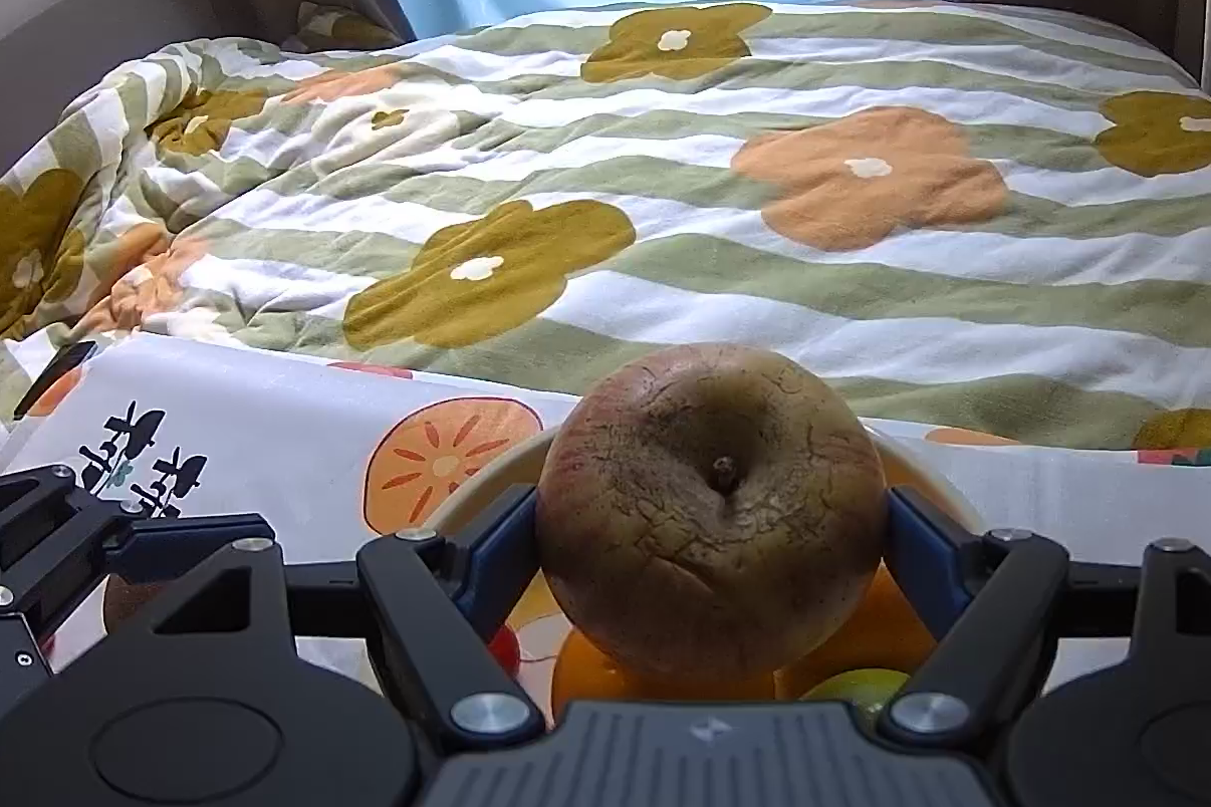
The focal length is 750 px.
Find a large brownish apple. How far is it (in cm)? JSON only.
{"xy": [710, 519], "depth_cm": 11.3}
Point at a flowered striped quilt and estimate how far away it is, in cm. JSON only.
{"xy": [995, 220], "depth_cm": 67.2}
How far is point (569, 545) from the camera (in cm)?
11.3
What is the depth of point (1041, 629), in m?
0.07
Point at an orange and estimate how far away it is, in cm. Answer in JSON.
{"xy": [582, 674], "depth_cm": 16.9}
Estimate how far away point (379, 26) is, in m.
1.52
